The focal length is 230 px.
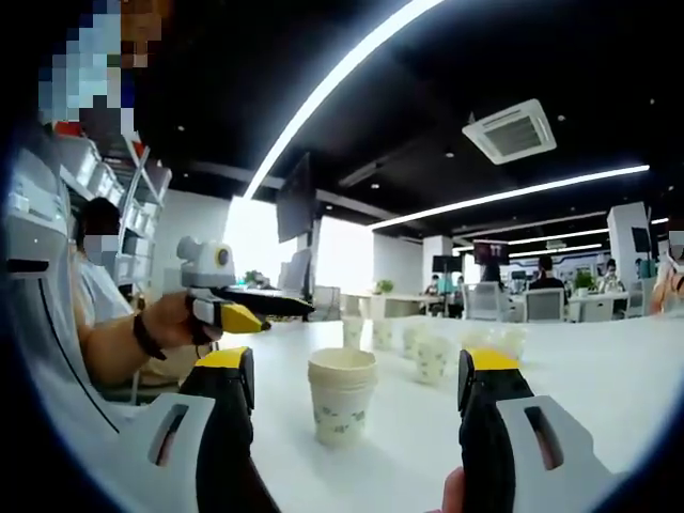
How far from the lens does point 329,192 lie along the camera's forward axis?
469.9 centimetres

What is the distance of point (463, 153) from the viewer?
8.921 ft

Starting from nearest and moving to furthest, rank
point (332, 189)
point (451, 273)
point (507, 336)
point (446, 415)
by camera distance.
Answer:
1. point (446, 415)
2. point (507, 336)
3. point (451, 273)
4. point (332, 189)

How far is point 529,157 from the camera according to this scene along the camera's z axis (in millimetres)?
2281

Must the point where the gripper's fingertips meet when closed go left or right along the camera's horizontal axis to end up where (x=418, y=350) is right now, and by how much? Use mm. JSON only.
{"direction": "right", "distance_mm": 109}

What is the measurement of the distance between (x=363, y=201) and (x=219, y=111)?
3.58 m

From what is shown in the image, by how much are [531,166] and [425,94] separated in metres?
2.06

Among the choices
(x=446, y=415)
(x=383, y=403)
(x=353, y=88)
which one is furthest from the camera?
(x=353, y=88)

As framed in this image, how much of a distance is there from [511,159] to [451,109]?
100.2 cm

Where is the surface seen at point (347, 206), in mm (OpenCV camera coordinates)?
(-102, -983, 5157)

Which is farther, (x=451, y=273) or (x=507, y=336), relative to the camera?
(x=451, y=273)

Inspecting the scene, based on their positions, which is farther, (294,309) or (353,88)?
(353,88)

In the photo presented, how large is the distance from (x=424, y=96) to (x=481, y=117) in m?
0.65

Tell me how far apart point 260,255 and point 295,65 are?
4.02m

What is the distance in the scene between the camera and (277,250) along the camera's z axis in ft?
16.51

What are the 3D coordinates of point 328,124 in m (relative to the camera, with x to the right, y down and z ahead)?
(-0.305, -1.608, 2.590)

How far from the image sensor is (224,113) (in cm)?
228.0

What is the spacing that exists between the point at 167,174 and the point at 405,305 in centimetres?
486.9

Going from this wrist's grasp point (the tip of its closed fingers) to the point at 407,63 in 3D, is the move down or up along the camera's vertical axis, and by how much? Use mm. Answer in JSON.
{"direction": "up", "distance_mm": 1748}

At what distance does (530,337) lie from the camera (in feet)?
1.85

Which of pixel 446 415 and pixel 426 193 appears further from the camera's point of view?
pixel 426 193

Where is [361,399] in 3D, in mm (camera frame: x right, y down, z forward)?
(9, 143, 182)

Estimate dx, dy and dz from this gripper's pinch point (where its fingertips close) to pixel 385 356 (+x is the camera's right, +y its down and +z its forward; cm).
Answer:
(7.2, 21.5, 39.6)

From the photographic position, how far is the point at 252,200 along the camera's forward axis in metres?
4.91

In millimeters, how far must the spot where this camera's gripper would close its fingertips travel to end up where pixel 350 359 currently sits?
129

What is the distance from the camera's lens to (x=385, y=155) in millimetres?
3167

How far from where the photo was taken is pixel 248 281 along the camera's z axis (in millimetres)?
2906
